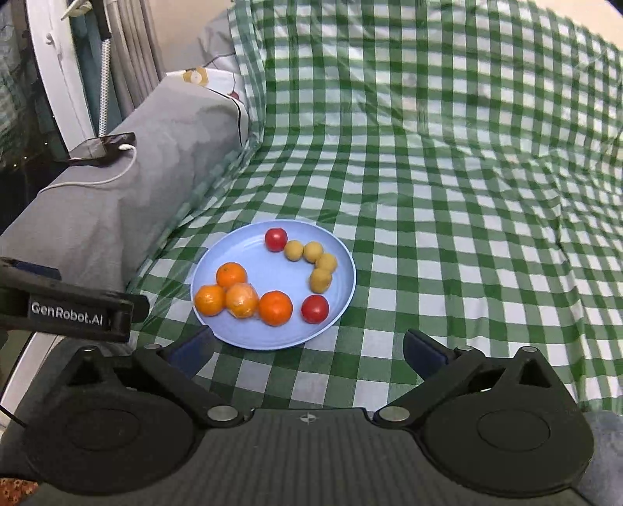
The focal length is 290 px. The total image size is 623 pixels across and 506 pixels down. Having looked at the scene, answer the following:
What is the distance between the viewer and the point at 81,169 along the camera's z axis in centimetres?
31.7

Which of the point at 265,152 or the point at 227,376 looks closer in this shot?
the point at 227,376

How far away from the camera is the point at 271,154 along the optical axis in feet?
1.978

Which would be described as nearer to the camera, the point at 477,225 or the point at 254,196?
the point at 477,225

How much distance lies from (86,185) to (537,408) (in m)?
0.448

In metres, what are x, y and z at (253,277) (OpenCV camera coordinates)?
(-0.072, 0.020, 0.368)

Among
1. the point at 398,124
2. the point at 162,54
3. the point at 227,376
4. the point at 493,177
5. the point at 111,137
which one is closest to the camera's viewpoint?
the point at 227,376

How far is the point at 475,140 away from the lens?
55.0 centimetres

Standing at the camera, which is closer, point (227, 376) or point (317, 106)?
point (227, 376)

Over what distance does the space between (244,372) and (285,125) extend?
0.559 meters

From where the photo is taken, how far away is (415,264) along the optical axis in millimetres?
371

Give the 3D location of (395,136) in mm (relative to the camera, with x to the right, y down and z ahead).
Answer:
(186, -272, 577)

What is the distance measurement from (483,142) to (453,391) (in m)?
0.676

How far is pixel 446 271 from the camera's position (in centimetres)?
35.6

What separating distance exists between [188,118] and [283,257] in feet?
1.042

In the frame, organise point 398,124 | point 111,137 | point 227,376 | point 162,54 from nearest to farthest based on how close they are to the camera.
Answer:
1. point 227,376
2. point 111,137
3. point 398,124
4. point 162,54

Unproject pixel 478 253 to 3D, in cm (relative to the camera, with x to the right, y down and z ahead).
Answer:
(24.4, -1.2, 37.3)

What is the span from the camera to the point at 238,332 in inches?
12.26

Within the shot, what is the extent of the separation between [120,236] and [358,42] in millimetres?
616

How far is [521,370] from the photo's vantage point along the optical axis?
0.067m

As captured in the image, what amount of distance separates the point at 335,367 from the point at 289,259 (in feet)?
0.519

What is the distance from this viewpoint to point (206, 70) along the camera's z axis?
0.577m

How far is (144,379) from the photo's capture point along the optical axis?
2.89 inches
